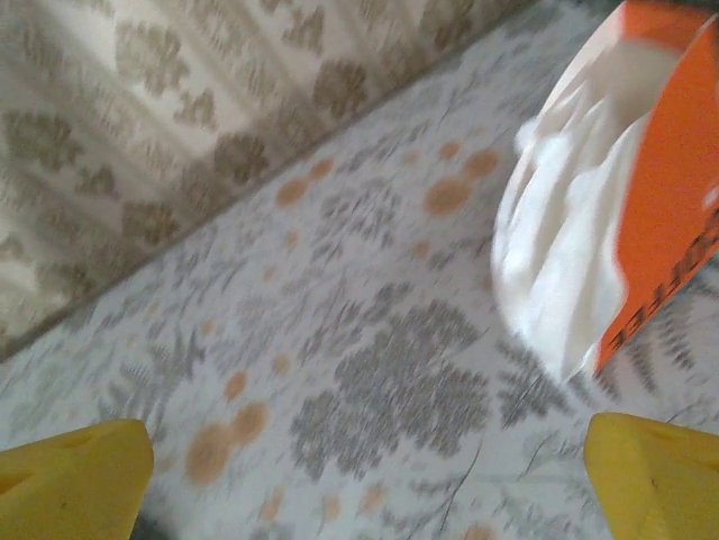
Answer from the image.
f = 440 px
Does the camera see the spot at (169, 120) at a greater distance than the spot at (378, 231)? (Y/N)
Answer:
Y.
If I drew a straight line from the spot at (116, 393) to the spot at (370, 209), how long would it be? Measure in mm.
Answer:
~308 mm.
Of the two, the spot at (45, 128) and the spot at (54, 231), which one is farther back?
Answer:
The spot at (54, 231).
camera to the spot at (116, 393) distance pls
Measure in mm.
Answer:
~430 mm.
what depth is the spot at (41, 117) at
Measure in mm.
Answer:
~426 mm.
How far is the spot at (370, 209) from where the picture was taken? Measure in mm.
Answer:
~405 mm.
I'm wondering how far the spot at (378, 231) is from the spot at (54, 231). Measure in mm.
Answer:
~394 mm.
